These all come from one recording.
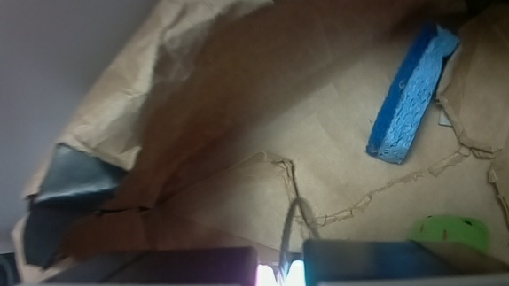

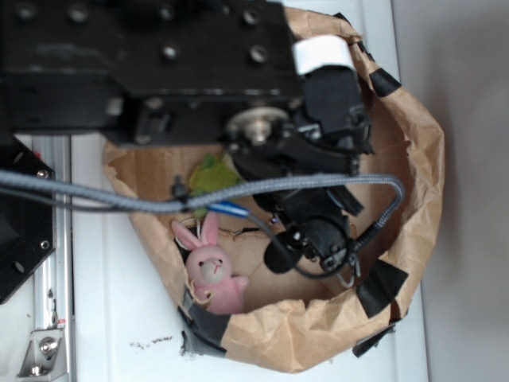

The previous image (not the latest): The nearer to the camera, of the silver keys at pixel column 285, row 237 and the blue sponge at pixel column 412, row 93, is the blue sponge.
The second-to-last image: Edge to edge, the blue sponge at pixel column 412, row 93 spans twenty-two millimetres.
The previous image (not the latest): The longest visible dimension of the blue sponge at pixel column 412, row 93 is seventy-five millimetres.
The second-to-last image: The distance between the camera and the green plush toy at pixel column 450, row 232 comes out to one hundred fifty-nine millimetres.
